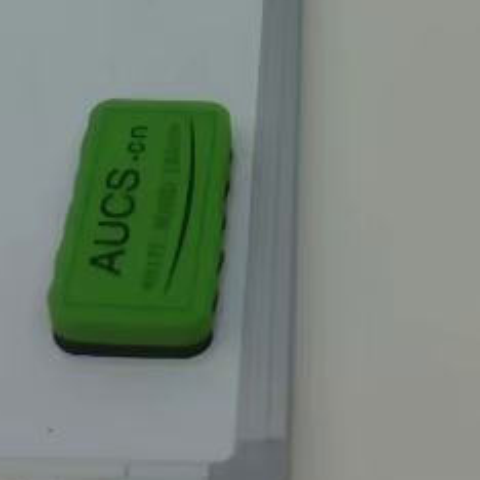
Question: Would the eraser at (142,228) go between two walls 26mm apart? Answer yes or no.
Answer: no

